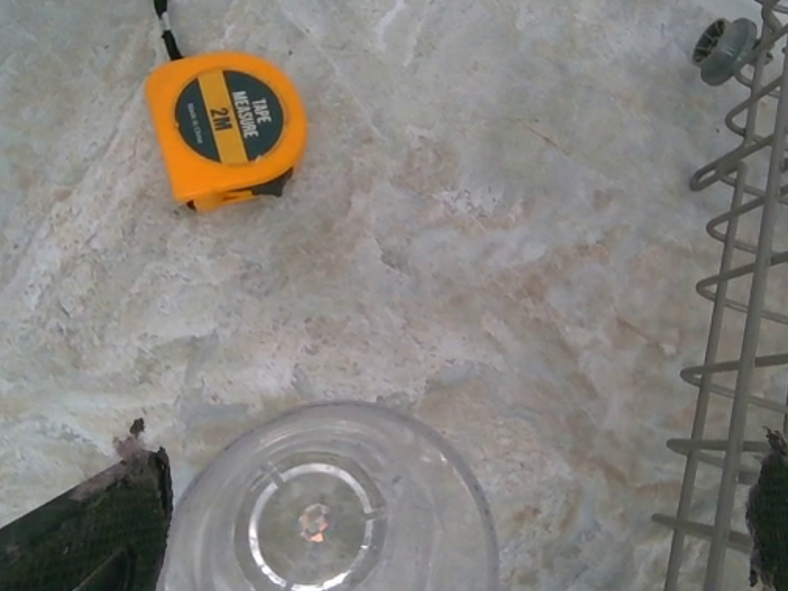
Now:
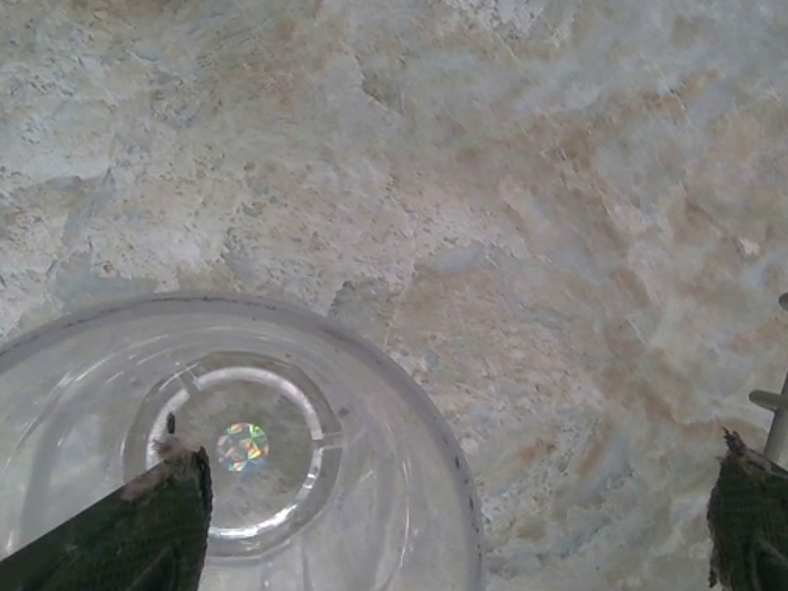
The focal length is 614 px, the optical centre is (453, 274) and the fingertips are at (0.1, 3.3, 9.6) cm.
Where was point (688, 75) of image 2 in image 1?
[608, 230]
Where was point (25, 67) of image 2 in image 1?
[160, 265]
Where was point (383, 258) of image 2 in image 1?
[403, 377]
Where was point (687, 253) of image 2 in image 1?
[622, 357]
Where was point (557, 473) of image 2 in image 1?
[543, 531]
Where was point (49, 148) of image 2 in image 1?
[175, 318]
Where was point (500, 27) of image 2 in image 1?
[472, 210]
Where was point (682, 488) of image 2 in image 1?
[641, 538]
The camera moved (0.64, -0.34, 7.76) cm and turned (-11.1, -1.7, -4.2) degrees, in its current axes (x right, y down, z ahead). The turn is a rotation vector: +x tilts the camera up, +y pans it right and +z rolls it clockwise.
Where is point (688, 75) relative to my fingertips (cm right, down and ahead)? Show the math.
Same point in image 1: (608, 230)
Lens distortion: small
Corrected for the turn = (608, 230) rotated by (11.1, 1.7, 4.2) degrees = (640, 119)
Parallax in x = 640 - 688 = -48 px
Pixels from centre = 640 - 453 = 187 px
Depth = (focal length * move right - pixels from centre * move ahead) / parallax = (614 * 0.64 - 187 * 7.76) / (-48) = (392.96 - 1451.12) / (-48) = -1058.16 / (-48) = 22.0 cm
Right of the camera = (x - centre x) * depth / focal length = (688 - 453) * 22.0 / 614 = 8.4 cm
Down from the camera = (y - centre y) * depth / focal length = (75 - 274) * 22.0 / 614 = -7.1 cm
From the fingertips = (right, down, depth) - fingertips = (8.4, -7.1, 22.0) - (0.1, 3.3, 9.6) = (8.3, -10.4, 12.4) cm
Between the fingers? no
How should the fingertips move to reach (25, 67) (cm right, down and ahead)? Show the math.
Same point in image 1: (160, 265)
Lens distortion: small
Corrected for the turn = (160, 265) rotated by (11.1, 1.7, 4.2) degrees = (181, 124)
Parallax in x = 181 - 25 = 156 px
Pixels from centre = 181 - 453 = -272 px
Depth = (focal length * move right - pixels from centre * move ahead) / parallax = (614 * 0.64 - (-272) * 7.76) / 156 = (392.96 - (-2110.72)) / 156 = 2503.68 / 156 = 16.0 cm
Right of the camera ≈ -11.3 cm
Down from the camera ≈ -5.5 cm
From the fingertips = (right, down, depth) - fingertips = (-11.3, -5.5, 16.0) - (0.1, 3.3, 9.6) = (-11.4, -8.8, 6.4) cm
Between the fingers? no
